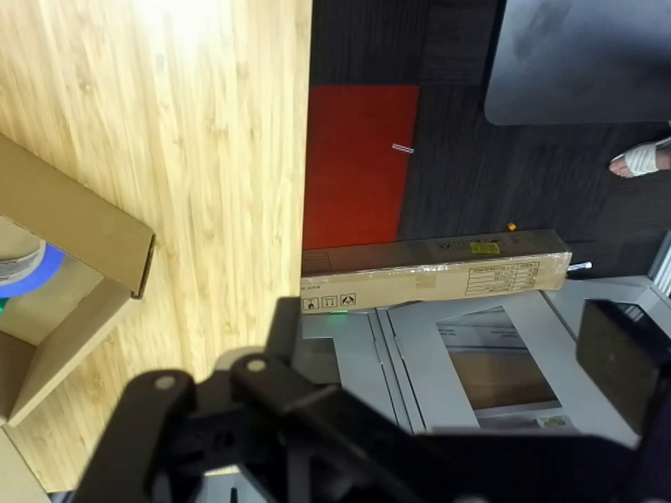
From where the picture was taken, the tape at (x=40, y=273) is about 33.4 centimeters away.
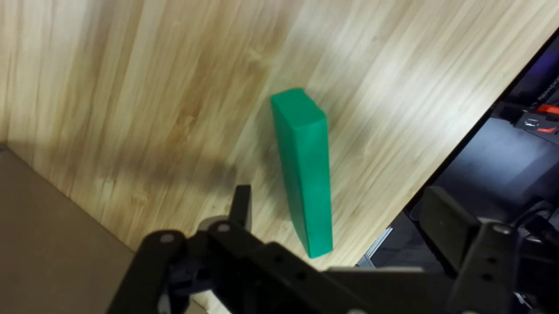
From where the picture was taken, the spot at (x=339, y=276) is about 9.2 centimeters away.
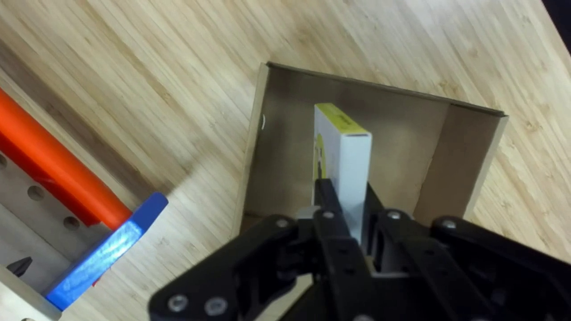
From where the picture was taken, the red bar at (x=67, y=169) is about 23.8 centimeters away.
